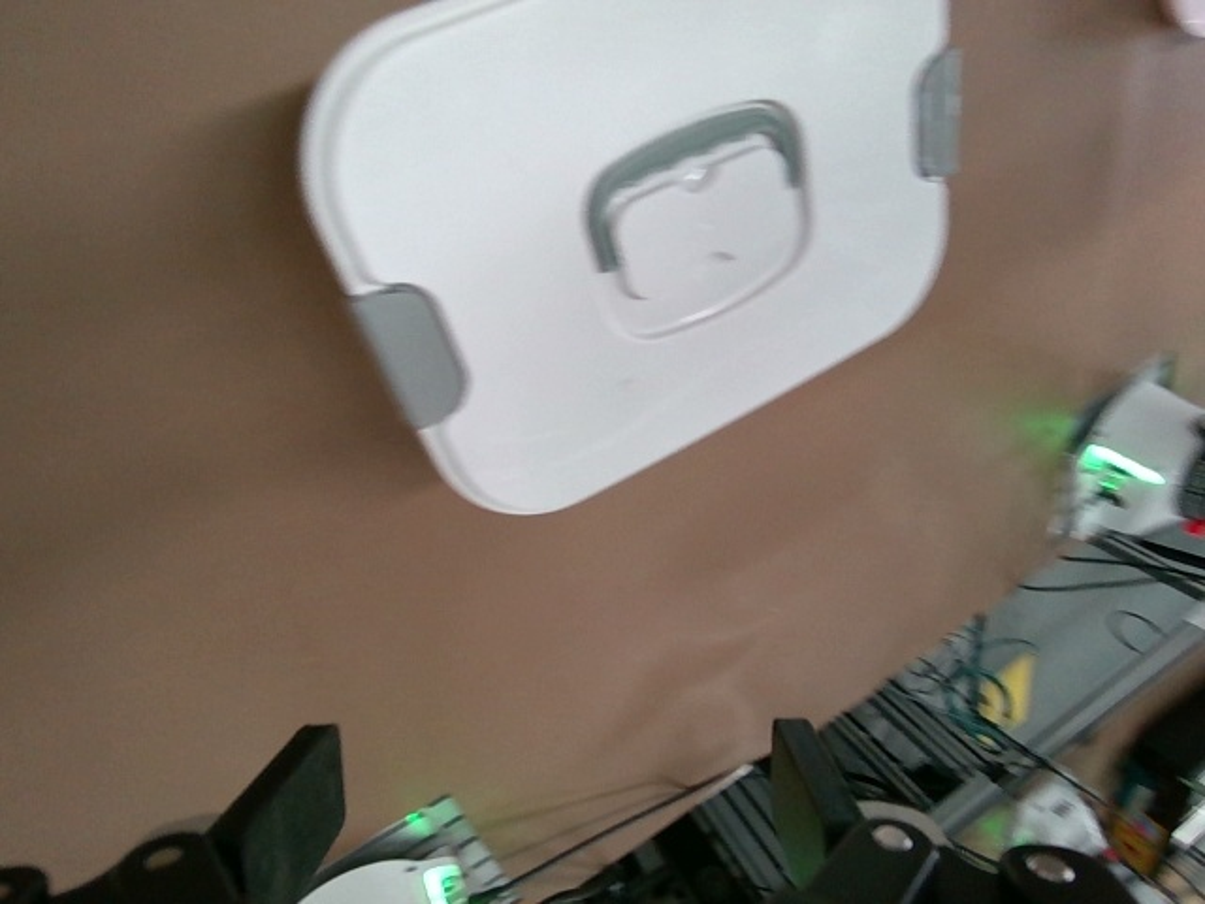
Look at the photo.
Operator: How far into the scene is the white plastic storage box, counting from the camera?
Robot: 33.7 cm.
